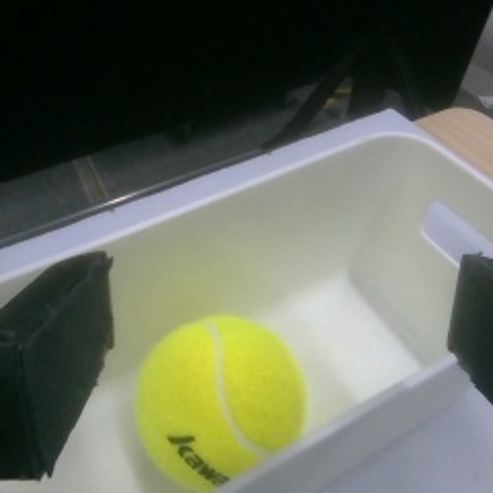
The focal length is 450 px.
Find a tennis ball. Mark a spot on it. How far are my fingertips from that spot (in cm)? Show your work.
Where the fingertips would meet: pixel (274, 272), depth ≈ 11.2 cm
Tennis ball: pixel (220, 405), depth ≈ 15.2 cm
Forward = object depth - fingertip depth = 15.2 - 11.2 = 4.0 cm
Right of the fingertips ≈ -1.5 cm
Down from the fingertips ≈ 4.8 cm
Total distance = √(forward² + right² + down²) = √(4.0² + (-1.5)² + 4.8²) = 6.4 cm
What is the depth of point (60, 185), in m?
1.283
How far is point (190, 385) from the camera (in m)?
0.157
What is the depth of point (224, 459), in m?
0.147
